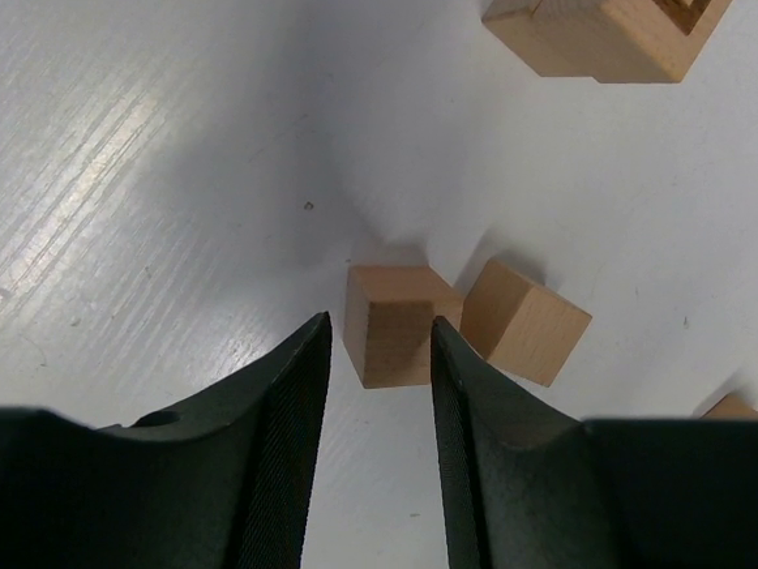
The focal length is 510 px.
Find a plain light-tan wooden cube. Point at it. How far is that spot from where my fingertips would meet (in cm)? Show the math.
Where the fingertips would meet: at (378, 323), depth: about 14.9 cm
Plain light-tan wooden cube: at (393, 304), depth: about 14.9 cm
Forward = object depth - fingertip depth = 14.9 - 14.9 = 0.0 cm
Right of the fingertips: about 0.4 cm
Down from the fingertips: about -0.6 cm
Distance = sqrt(forward^2 + right^2 + down^2) = sqrt(0.0^2 + 0.4^2 + (-0.6)^2) = 0.7 cm
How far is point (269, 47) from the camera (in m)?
0.14
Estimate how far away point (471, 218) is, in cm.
18.1
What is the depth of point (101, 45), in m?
0.13
